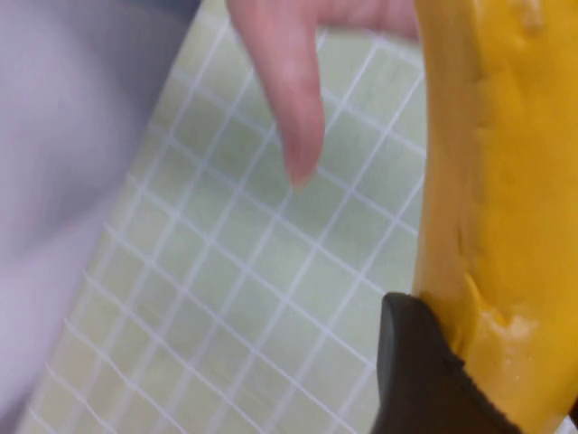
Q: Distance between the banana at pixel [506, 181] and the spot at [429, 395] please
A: Approx. 34 millimeters.
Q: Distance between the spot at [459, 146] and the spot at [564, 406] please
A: Approx. 53 millimeters.
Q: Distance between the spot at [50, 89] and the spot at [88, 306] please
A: Approx. 220 millimeters.
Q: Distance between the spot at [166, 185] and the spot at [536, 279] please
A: Approx. 431 millimeters.
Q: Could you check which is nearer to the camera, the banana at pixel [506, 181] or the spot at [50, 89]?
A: The banana at pixel [506, 181].
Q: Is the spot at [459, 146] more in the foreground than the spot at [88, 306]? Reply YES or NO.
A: YES.
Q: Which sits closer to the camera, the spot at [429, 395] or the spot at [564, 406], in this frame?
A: The spot at [429, 395].
